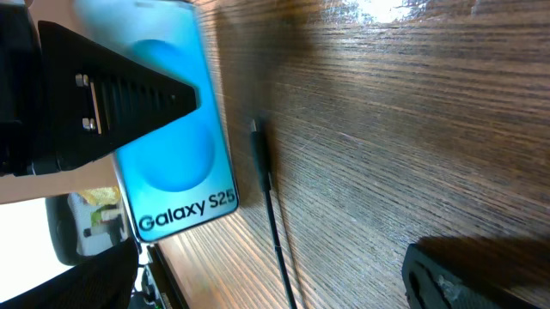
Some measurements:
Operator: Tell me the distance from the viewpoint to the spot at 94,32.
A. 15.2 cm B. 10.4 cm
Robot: A.
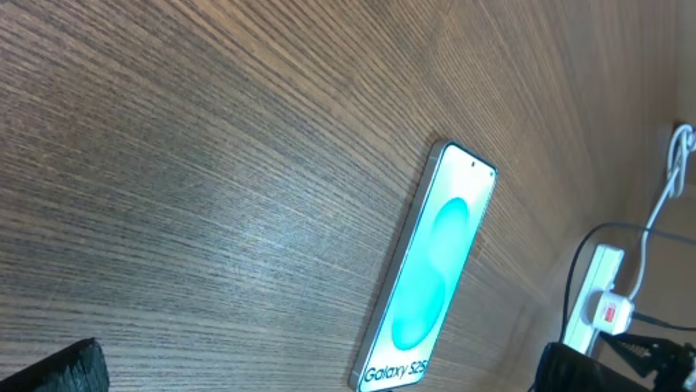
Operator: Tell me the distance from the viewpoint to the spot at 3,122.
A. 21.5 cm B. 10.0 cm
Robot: B.
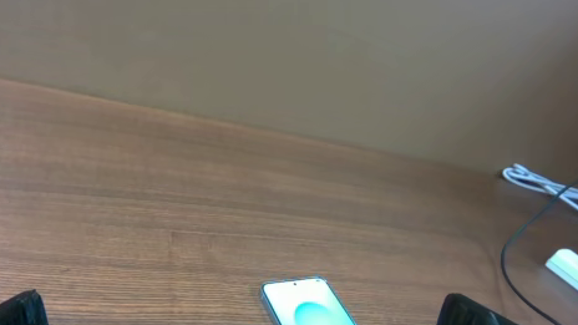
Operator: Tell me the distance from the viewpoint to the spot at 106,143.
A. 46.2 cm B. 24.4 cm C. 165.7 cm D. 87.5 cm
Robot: A.
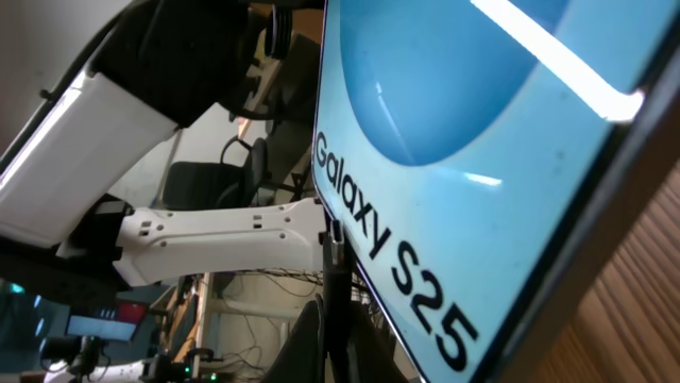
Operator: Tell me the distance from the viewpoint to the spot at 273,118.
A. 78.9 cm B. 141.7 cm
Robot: B.
